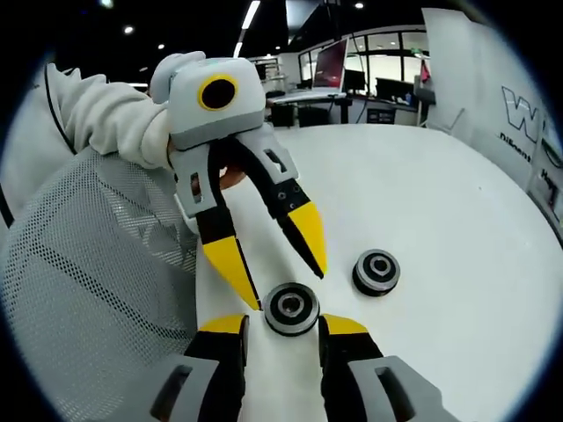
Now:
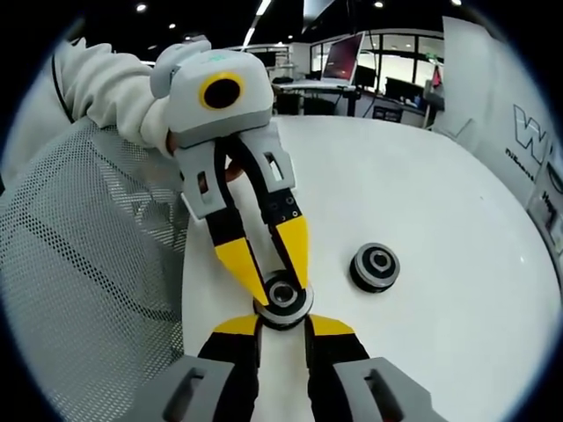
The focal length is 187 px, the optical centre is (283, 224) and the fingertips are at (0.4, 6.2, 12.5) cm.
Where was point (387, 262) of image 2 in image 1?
[387, 266]
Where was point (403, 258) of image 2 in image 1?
[404, 260]
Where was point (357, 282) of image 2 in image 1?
[360, 288]
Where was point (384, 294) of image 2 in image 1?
[387, 296]
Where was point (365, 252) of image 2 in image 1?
[365, 259]
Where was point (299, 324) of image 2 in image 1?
[309, 330]
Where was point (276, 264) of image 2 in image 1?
[282, 278]
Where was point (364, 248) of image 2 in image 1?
[364, 255]
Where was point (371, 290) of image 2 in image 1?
[374, 294]
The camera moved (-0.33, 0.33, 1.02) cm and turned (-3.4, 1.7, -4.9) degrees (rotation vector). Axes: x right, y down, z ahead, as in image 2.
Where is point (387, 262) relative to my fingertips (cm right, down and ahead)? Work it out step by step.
Same point in image 1: (387, 266)
Lens distortion: noticeable, but triangulation still works here
Without the rotation = (387, 266) rotated by (3.4, -1.7, 4.9) degrees = (375, 262)
Disparity in x = 375 - 387 = -12 px
Pixels from centre = 375 - 283 = 92 px
Depth = (focal length × move right - pixels from centre × move ahead) / disparity = (187 × (-0.33) - 92 × 1.02) / (-12) = (-61.71 - 93.84) / (-12) = -155.55 / (-12) = 13.0 cm
Right of the camera ≈ 8.2 cm
Down from the camera ≈ 3.0 cm
From the fingertips = (right, down, depth) - fingertips = (8.2, 3.0, 13.0) - (0.4, 6.2, 12.5) = (7.8, -3.2, 0.5) cm
Would the fingertips close on that exact spot? no
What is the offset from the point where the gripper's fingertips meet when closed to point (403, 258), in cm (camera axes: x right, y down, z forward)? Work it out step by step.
Same point in image 1: (404, 260)
Lens distortion: noticeable, but triangulation still works here
Without the rotation = (404, 260) rotated by (3.4, -1.7, 4.9) degrees = (392, 258)
Disparity in x = 392 - 403 = -11 px
Pixels from centre = 392 - 283 = 109 px
Depth = (focal length × move right - pixels from centre × move ahead) / disparity = (187 × (-0.33) - 109 × 1.02) / (-11) = (-61.71 - 111.18) / (-11) = -172.89 / (-11) = 15.7 cm
Right of the camera ≈ 11.9 cm
Down from the camera ≈ 3.3 cm
From the fingertips = (right, down, depth) - fingertips = (11.9, 3.3, 15.7) - (0.4, 6.2, 12.5) = (11.5, -2.9, 3.2) cm
Would the fingertips close on that exact spot? no
